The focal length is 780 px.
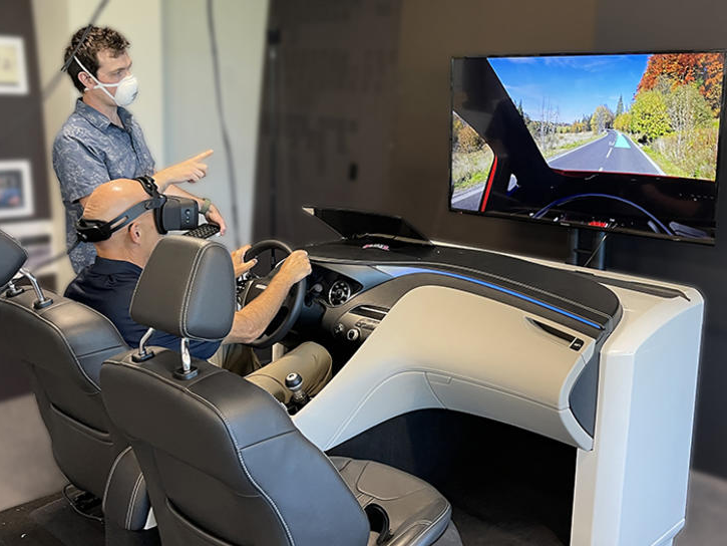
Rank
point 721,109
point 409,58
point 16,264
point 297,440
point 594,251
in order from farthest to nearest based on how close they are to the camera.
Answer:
point 409,58 → point 594,251 → point 721,109 → point 16,264 → point 297,440

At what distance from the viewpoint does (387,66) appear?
3590mm

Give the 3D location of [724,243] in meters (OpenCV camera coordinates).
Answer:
(1.29, -0.11, 2.73)

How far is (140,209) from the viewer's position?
1969mm

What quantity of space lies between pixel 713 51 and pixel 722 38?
593 mm

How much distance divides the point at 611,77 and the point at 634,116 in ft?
0.48

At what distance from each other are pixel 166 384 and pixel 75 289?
0.92 meters

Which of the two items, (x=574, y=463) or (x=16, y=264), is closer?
(x=16, y=264)

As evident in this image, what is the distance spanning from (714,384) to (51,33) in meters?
3.23

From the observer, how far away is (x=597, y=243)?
8.64 feet

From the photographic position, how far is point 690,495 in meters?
2.83

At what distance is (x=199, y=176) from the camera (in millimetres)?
2203

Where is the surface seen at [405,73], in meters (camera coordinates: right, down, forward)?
(0.19, -0.90, 3.52)

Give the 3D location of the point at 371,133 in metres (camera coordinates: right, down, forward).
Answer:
(0.04, -0.66, 3.71)

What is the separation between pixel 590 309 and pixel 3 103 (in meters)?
2.91

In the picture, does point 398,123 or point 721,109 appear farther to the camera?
point 398,123

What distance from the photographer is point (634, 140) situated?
2.35 metres

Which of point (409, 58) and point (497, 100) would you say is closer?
point (497, 100)

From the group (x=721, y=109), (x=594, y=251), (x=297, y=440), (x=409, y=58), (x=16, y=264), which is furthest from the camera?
(x=409, y=58)

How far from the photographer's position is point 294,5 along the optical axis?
3926mm

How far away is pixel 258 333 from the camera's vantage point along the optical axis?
6.68 ft

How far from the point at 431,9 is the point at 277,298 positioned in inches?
74.3

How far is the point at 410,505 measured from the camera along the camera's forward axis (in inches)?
64.2
